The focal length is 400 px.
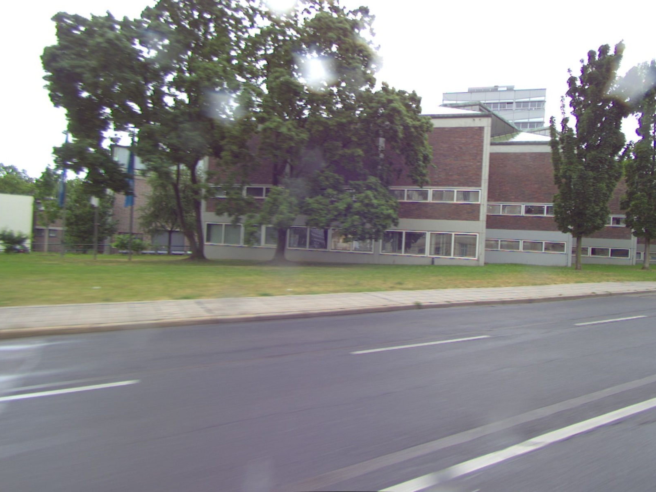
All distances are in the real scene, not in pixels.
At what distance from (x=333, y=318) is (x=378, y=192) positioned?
12487mm

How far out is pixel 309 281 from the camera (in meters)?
13.5

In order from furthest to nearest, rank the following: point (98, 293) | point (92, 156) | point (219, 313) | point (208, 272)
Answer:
1. point (92, 156)
2. point (208, 272)
3. point (98, 293)
4. point (219, 313)

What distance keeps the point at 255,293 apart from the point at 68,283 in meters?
4.83

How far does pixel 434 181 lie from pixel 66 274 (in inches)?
874

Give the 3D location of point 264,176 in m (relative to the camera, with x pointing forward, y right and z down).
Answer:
(31.41, -4.89, -5.18)

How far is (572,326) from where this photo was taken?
8.03 m

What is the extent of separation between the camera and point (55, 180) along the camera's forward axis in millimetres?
31268

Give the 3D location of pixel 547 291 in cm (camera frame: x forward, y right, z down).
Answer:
(1392, 775, 154)

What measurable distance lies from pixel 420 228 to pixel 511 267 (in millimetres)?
8297

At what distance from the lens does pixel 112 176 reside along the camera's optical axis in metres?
21.4

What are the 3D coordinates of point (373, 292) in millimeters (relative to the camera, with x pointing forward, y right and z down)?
(12106, 1368, 1342)

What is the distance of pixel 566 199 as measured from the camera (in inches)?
1006

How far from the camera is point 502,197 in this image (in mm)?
32924

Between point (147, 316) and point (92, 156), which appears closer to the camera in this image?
point (147, 316)

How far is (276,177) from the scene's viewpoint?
2560 centimetres

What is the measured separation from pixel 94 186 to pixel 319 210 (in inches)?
439

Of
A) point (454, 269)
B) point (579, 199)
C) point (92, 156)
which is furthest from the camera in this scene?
point (579, 199)

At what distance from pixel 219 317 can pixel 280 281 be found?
4.57 meters

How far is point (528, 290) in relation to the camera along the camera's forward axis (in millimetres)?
14158

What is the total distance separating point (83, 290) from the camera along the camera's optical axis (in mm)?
10131

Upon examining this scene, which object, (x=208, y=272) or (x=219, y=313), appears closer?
(x=219, y=313)

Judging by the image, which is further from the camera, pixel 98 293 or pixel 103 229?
pixel 103 229
